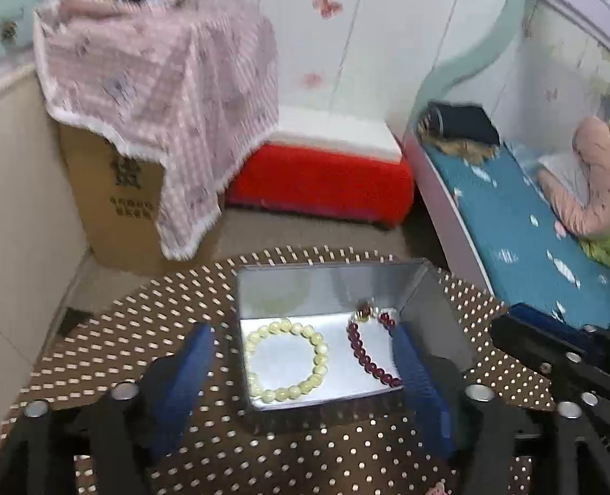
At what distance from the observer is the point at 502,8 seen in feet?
3.248

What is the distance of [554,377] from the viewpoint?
9.8cm

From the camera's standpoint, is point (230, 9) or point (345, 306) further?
point (230, 9)

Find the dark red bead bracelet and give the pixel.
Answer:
(371, 349)

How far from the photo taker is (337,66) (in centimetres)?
128.7

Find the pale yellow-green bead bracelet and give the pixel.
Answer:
(286, 359)

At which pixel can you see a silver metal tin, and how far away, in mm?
[437,312], 227 mm

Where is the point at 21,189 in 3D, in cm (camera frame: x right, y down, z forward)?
(-72.6, -14.5, 60.5)

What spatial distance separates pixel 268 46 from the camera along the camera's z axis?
1050 mm

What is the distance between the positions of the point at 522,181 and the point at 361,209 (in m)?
0.780

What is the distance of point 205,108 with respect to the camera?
28.11 inches

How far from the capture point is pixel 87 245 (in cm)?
103.0

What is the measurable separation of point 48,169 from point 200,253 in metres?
0.598

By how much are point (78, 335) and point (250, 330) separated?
0.144 metres

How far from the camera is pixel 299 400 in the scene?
21.7cm

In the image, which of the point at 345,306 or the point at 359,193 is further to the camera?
the point at 359,193

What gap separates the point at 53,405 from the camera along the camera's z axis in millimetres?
169

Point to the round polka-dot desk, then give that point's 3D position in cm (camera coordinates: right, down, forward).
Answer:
(208, 461), at (-6.3, 14.0, 17.6)

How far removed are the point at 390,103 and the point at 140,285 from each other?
1.318m

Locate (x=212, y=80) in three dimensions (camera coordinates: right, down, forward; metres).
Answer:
(-0.219, -0.394, 0.690)

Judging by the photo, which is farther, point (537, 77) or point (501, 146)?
point (501, 146)
